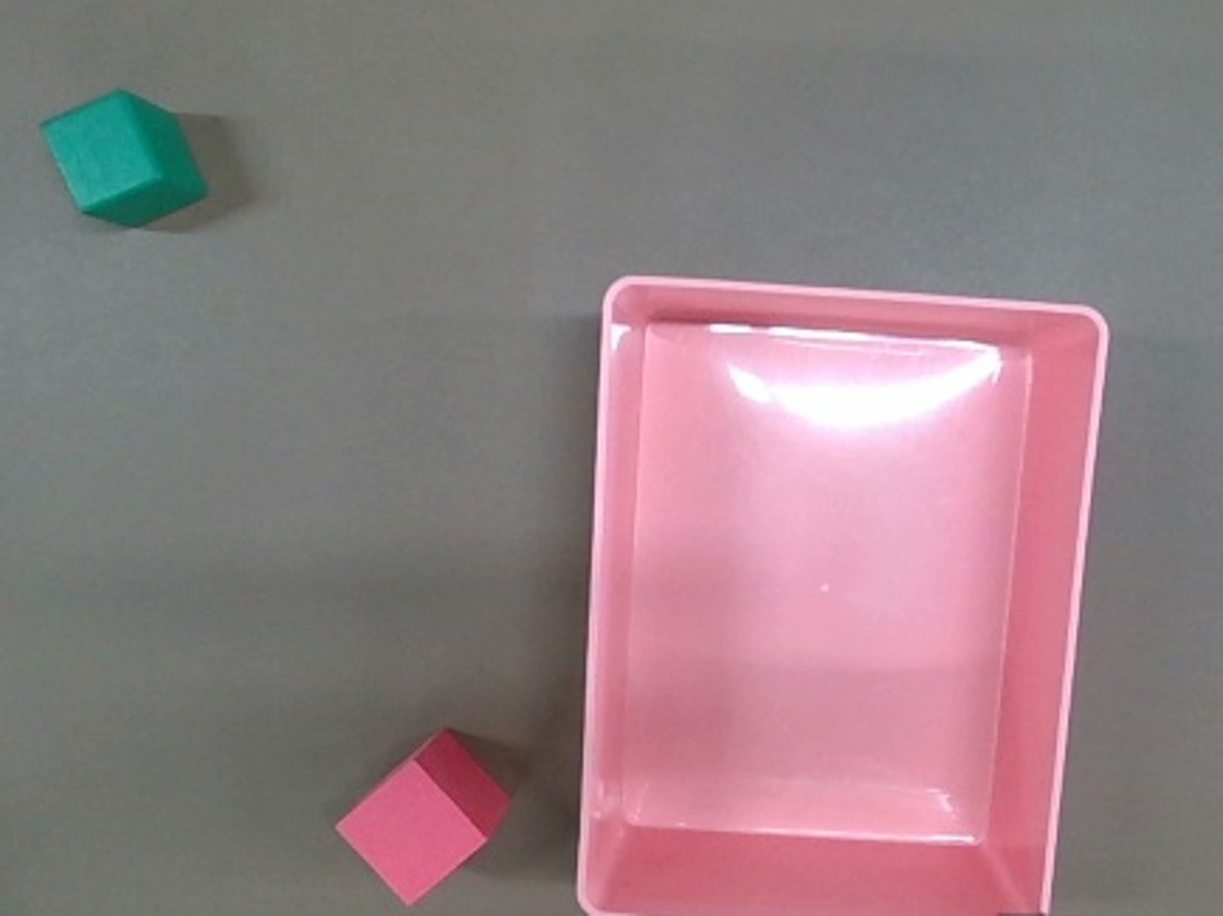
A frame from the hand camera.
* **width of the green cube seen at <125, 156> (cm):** 6.4
